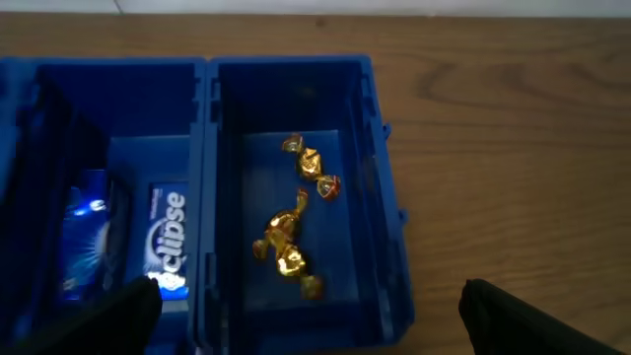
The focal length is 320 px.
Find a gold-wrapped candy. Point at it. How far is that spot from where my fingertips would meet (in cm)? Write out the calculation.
Where the fingertips would meet: pixel (314, 279), depth ≈ 9.9 cm
Gold-wrapped candy: pixel (310, 169), depth ≈ 24.3 cm
Ahead = object depth − fingertip depth = 24.3 − 9.9 = 14.4 cm
Right of the fingertips ≈ -0.3 cm
Down from the fingertips ≈ -3.9 cm
Straight-line distance = √(ahead² + right² + down²) = √(14.4² + (-0.3)² + (-3.9)²) = 14.9 cm
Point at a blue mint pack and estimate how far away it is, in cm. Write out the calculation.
Position in the image: (165, 257)
Edge pixels: (165, 183), (166, 300)
Apparent span = √((166 − 165)² + (300 − 183)²) = 117 px
Real span ≈ 7.4 cm
Depth = focal length × real span ÷ apparent span = 320 × 7.4 ÷ 117 = 20.2 cm
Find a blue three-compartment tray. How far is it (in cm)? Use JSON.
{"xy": [178, 123], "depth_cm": 23.8}
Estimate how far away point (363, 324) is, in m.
0.202
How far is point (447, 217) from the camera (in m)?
0.257
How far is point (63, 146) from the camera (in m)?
0.195
